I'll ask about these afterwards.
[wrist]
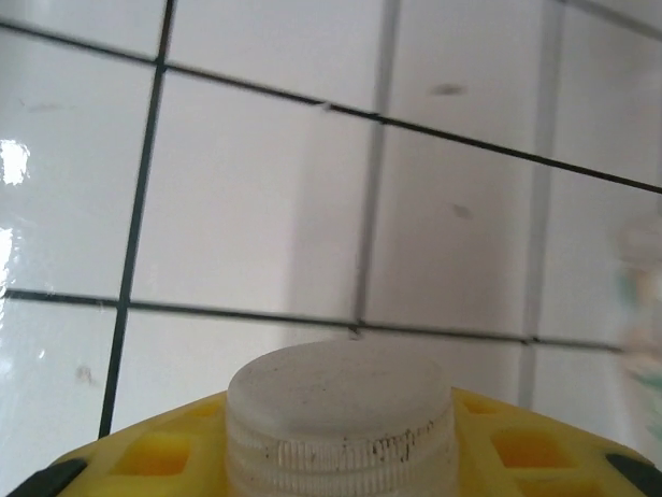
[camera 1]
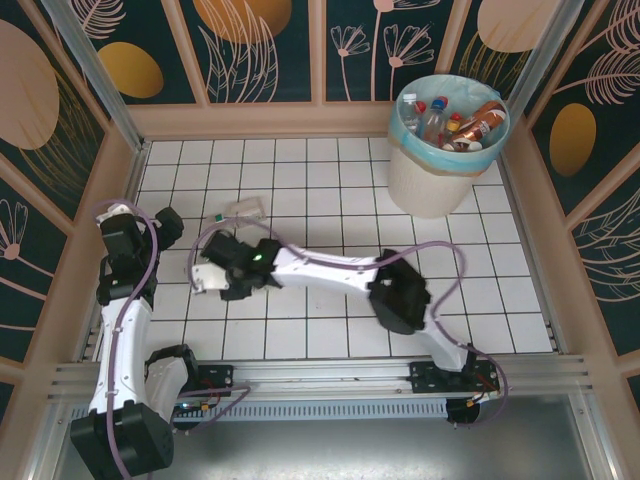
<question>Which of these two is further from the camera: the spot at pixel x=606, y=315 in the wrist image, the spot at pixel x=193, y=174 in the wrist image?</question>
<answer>the spot at pixel x=606, y=315 in the wrist image</answer>
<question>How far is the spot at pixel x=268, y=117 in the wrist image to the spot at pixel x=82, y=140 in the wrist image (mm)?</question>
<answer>76 mm</answer>
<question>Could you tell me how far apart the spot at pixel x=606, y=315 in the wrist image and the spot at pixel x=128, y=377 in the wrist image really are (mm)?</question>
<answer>256 mm</answer>
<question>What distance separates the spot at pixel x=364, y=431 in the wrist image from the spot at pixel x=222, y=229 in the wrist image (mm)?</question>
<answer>133 mm</answer>
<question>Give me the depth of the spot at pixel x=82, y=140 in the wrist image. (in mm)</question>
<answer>166 mm</answer>
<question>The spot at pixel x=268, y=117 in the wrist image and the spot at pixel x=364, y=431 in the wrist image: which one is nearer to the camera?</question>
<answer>the spot at pixel x=364, y=431 in the wrist image</answer>
